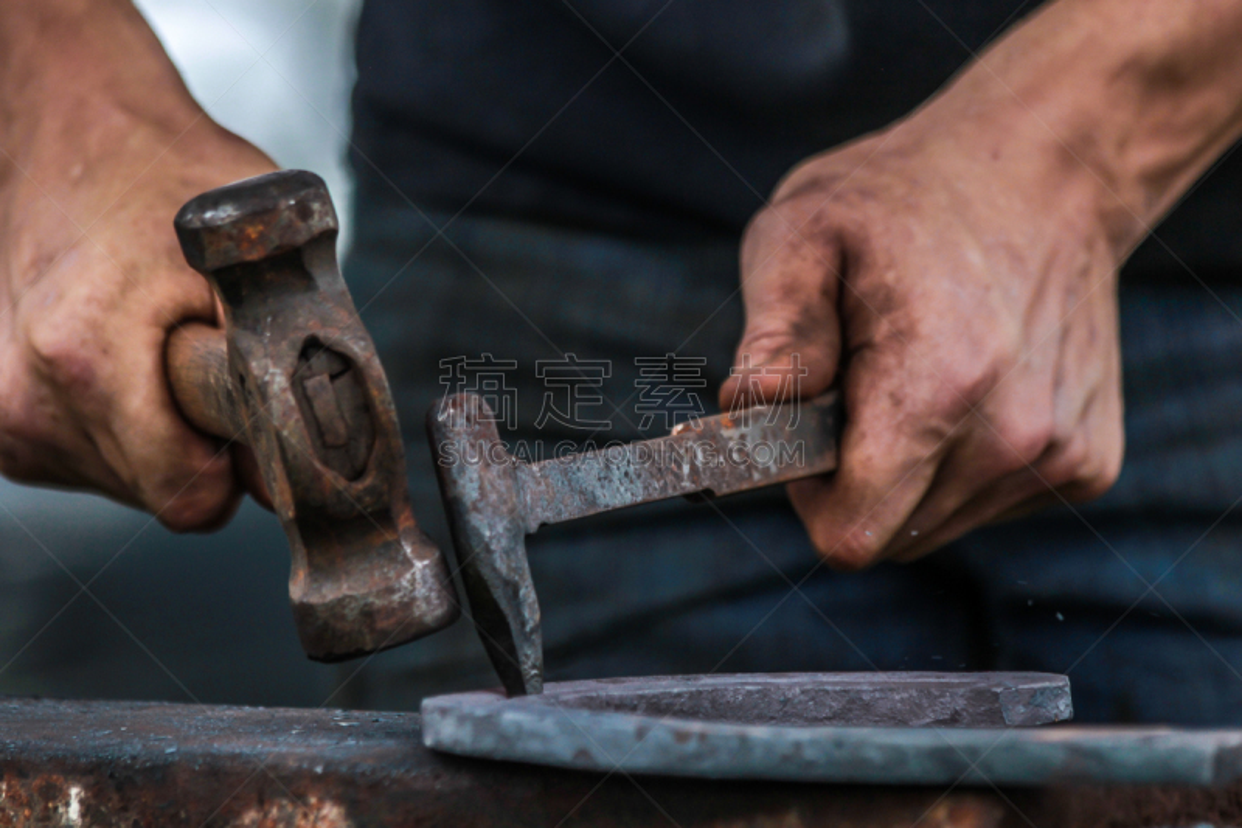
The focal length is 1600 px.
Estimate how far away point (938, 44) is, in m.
0.498
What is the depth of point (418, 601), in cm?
35.3
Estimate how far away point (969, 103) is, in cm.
42.6
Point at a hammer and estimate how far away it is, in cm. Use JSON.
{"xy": [306, 414], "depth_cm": 34.0}
